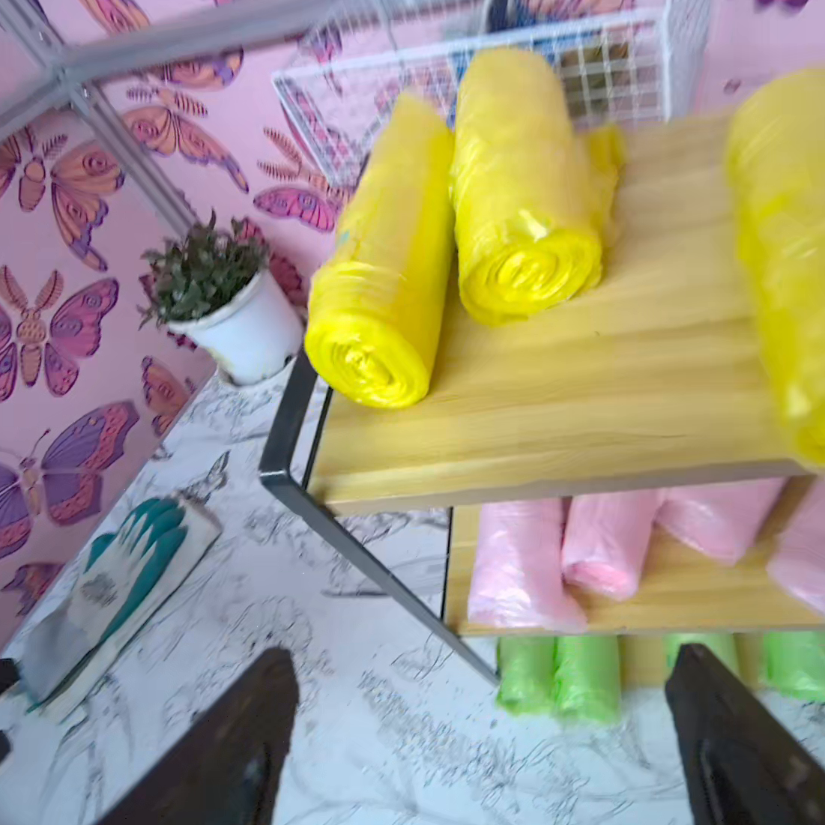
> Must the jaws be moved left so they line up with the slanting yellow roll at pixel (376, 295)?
yes
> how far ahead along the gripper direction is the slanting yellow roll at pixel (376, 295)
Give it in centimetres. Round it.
Looks like 11 cm.
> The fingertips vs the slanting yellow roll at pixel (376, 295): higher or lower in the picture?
In the picture, the fingertips appear lower than the slanting yellow roll at pixel (376, 295).
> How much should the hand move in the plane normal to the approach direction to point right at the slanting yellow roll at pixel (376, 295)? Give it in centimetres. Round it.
Move 4 cm left and 4 cm up.
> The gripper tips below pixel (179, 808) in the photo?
No.
